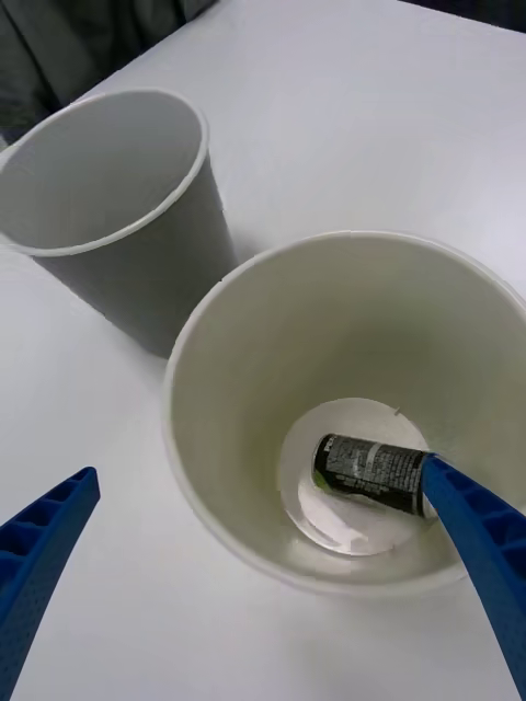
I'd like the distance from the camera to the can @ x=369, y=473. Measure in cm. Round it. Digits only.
35
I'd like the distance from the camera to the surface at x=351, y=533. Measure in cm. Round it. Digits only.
38
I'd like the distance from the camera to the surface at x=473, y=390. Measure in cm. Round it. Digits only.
30
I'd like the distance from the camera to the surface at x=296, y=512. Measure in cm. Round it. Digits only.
40
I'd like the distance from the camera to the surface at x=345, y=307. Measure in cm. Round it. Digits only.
32
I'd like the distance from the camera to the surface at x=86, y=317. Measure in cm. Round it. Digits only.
59
